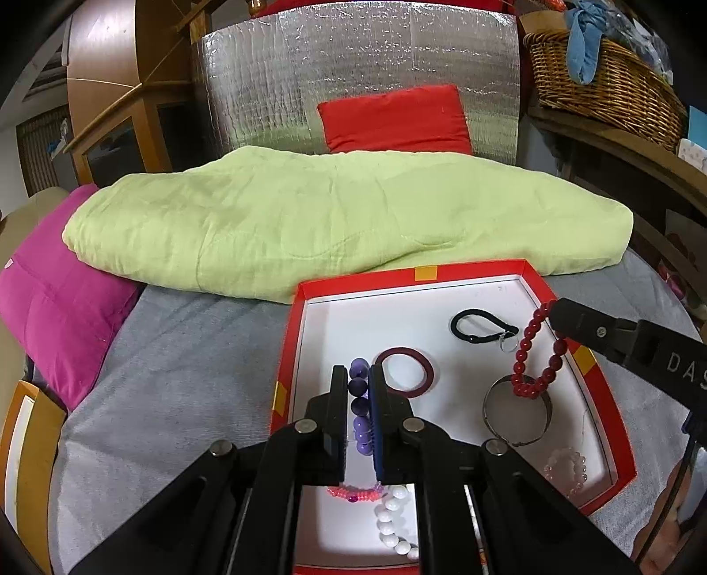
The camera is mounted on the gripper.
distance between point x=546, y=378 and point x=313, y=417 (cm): 13.0
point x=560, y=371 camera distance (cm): 19.0
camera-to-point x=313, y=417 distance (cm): 8.9
